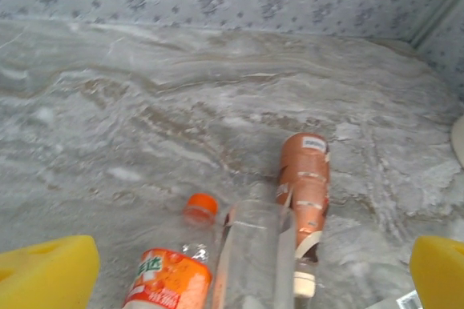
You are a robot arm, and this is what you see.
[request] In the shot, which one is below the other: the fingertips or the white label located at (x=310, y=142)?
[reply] the fingertips
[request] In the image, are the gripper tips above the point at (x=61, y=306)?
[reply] yes
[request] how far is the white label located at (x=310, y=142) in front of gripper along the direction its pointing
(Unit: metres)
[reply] 0.238
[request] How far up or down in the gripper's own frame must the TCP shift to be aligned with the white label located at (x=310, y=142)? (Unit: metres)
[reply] down: 0.083
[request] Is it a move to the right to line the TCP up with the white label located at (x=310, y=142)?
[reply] yes
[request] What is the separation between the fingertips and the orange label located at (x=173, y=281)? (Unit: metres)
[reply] 0.162
